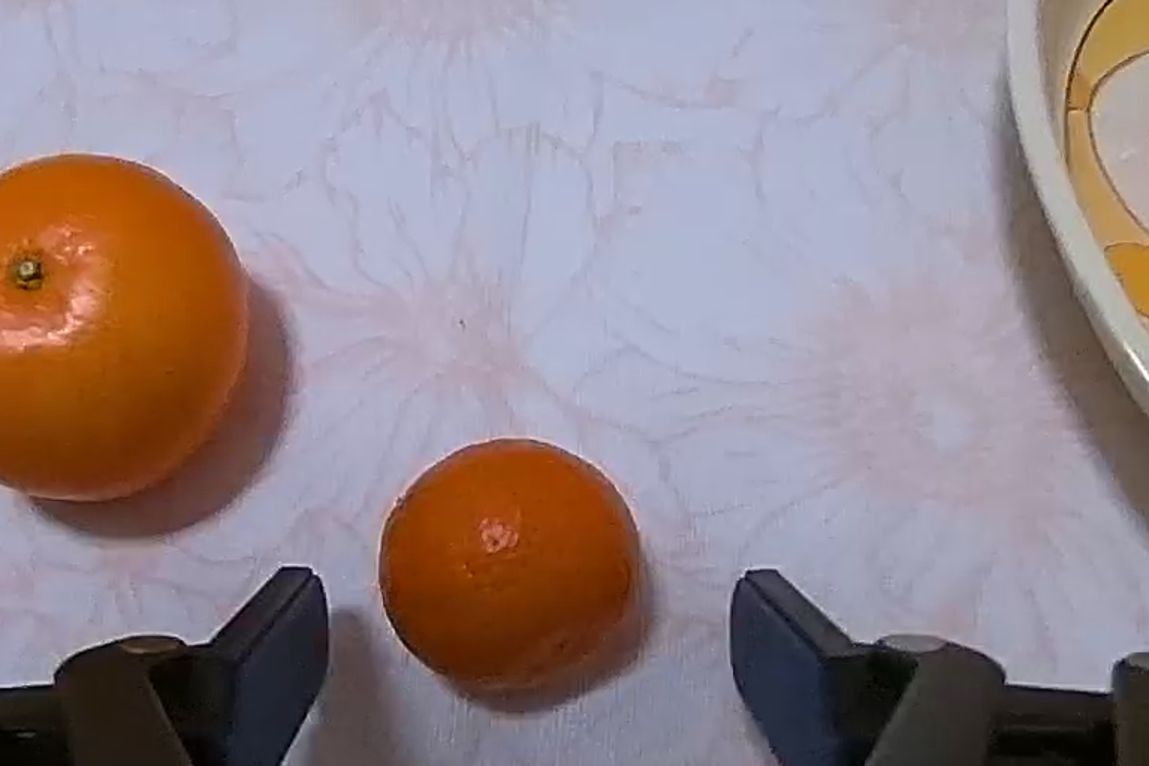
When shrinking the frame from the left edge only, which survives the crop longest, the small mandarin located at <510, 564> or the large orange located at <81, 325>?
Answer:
the small mandarin
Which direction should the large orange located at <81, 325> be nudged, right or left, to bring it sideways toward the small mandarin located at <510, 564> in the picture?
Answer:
right
